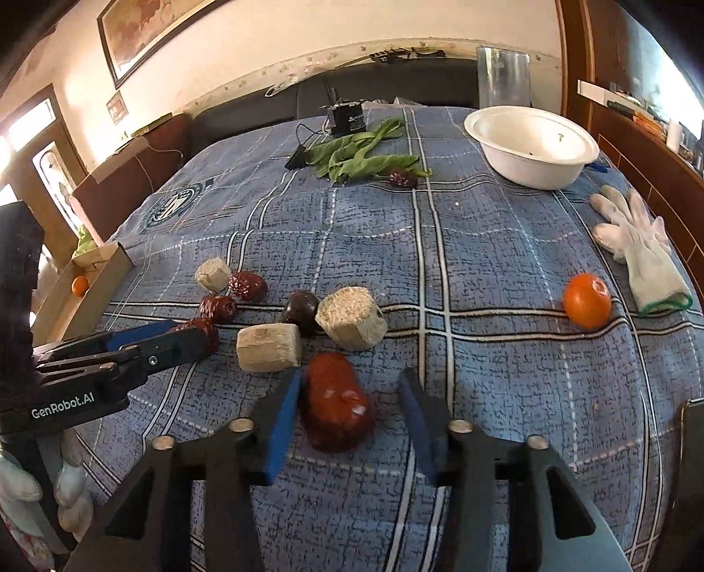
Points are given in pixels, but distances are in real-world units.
- the spot at pixel (164, 280) distance from the spot at pixel (516, 480): 12.0 inches
- the spot at pixel (419, 387) range from camera: 3.9 inches
- the spot at pixel (448, 249) z distance from camera: 6.8 inches
- the spot at pixel (164, 280) distance from viewpoint: 9.1 inches
